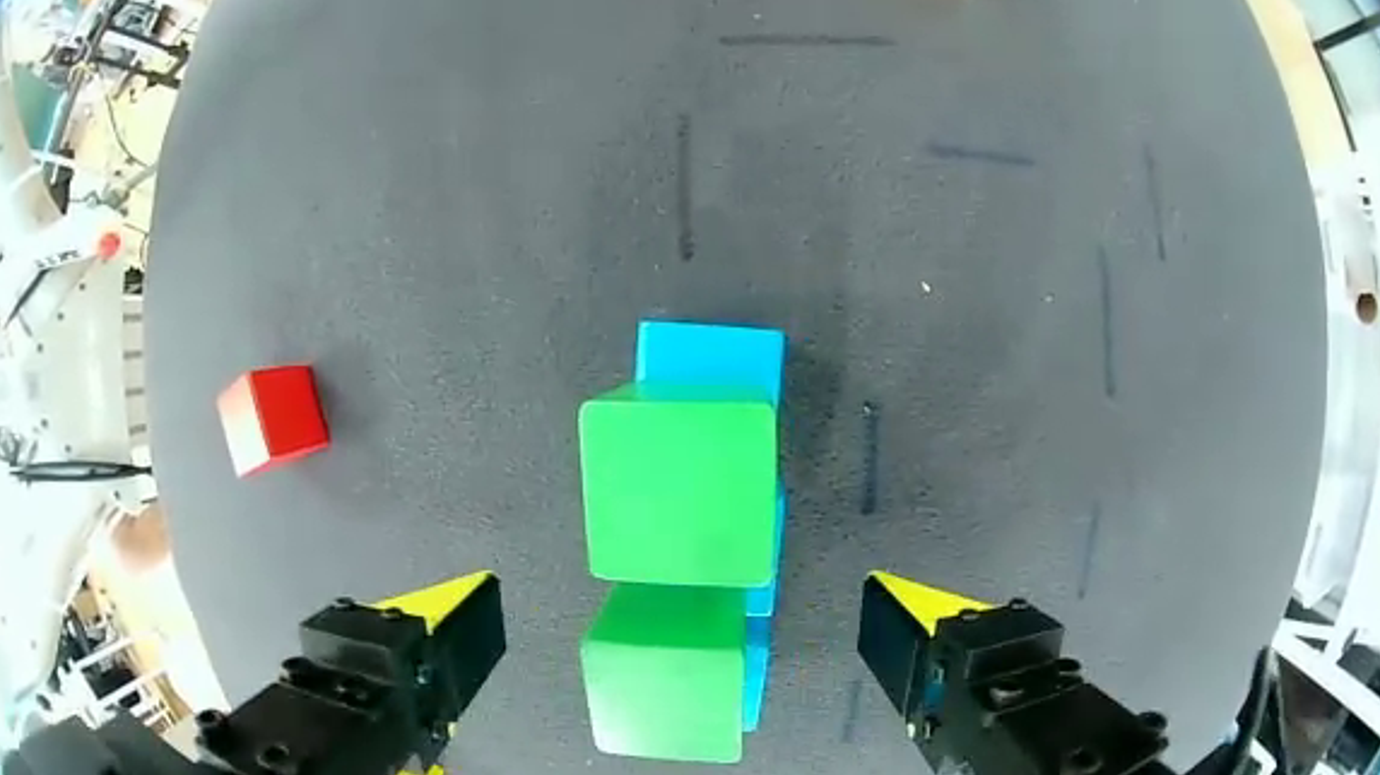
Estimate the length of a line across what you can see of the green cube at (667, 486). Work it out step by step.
Physical size ≈ 2.9 cm
Edge pixels: (584, 486), (776, 486)
Size in the image = 776 − 584 = 192 px
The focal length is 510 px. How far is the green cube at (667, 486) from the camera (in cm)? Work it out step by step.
Distance from the camera = focal length × physical size ÷ size in the image = 510 × 2.9 ÷ 192 = 7.7 cm
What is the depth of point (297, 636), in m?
0.165
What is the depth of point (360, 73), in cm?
13.0
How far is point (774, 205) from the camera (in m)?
0.125
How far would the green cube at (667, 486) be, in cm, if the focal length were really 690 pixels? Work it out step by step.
Distance from the camera = focal length × physical size ÷ size in the image = 690 × 2.9 ÷ 192 = 10.4 cm
